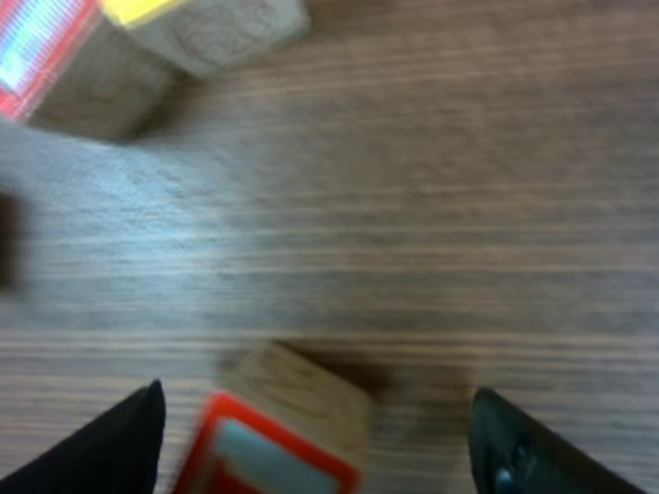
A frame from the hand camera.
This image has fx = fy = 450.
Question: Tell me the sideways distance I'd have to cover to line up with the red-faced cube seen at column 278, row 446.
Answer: With respect to the gripper tips, the lateral displacement of the red-faced cube seen at column 278, row 446 is 6mm left.

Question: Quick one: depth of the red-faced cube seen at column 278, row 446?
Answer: The scene depth at the red-faced cube seen at column 278, row 446 is 76mm.

